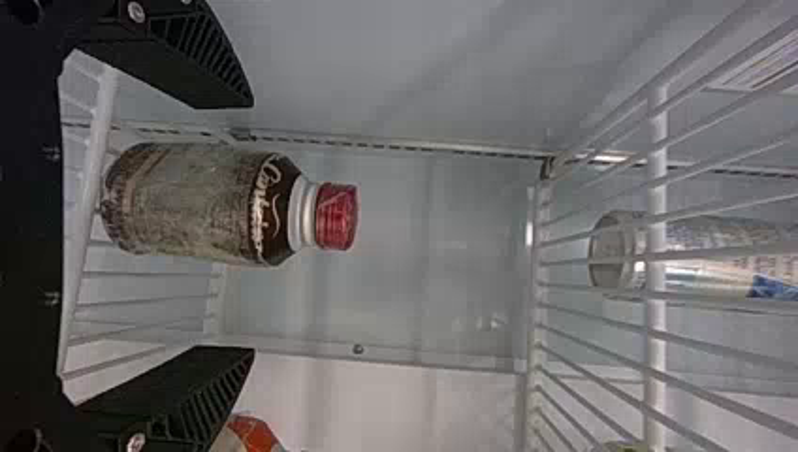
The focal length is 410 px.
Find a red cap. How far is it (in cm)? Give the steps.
Location: (335, 206)
Endpoints: (337, 185), (337, 249)
Size in pixels = 249 - 185 = 64 px
Actual size ≈ 3.5 cm
Distance from the camera = focal length · actual size / size in pixels = 410 · 3.5 / 64 = 22.4 cm
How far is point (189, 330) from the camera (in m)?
0.34
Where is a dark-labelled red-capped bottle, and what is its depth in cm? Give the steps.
Location: (221, 202)
Endpoints: (103, 191), (356, 217)
Size in pixels = √((356 - 103)² + (217 - 191)²) = 254 px
Actual size ≈ 12.9 cm
Distance from the camera = focal length · actual size / size in pixels = 410 · 12.9 / 254 = 20.8 cm
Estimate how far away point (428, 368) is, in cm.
35.3
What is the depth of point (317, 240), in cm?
22.2
